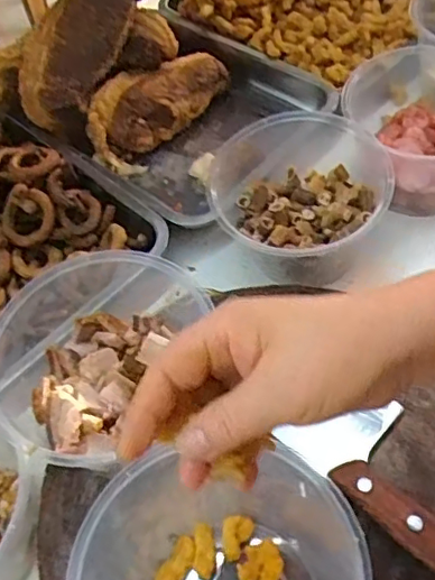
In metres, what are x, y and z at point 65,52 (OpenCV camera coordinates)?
(-0.175, -0.274, 0.734)

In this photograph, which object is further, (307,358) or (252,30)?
(252,30)

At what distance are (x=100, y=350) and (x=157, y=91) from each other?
370 mm

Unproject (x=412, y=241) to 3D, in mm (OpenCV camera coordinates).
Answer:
(204, -51, 669)

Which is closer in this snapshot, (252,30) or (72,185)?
(72,185)

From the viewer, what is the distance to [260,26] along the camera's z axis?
2.698 ft

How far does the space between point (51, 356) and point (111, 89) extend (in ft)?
1.25

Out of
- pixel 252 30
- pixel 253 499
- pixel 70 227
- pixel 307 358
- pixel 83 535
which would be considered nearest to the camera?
pixel 307 358

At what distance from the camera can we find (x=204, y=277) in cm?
68.2

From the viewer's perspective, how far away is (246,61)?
2.610 feet

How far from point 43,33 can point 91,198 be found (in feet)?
0.72

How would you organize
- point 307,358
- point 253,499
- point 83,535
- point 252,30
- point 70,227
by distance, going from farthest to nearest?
point 252,30, point 70,227, point 253,499, point 83,535, point 307,358

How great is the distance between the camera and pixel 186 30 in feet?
2.72

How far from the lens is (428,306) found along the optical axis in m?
0.29

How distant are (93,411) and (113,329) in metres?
0.07

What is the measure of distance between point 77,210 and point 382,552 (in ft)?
1.44

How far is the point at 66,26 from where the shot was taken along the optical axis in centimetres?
73.8

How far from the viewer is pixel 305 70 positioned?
0.77m

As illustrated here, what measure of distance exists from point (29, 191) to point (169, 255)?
15.9 centimetres

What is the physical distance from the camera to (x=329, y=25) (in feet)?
2.62

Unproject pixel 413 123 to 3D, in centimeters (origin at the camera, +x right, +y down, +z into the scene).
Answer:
(21.7, -18.4, 70.5)

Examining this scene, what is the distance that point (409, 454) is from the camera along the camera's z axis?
0.50 metres
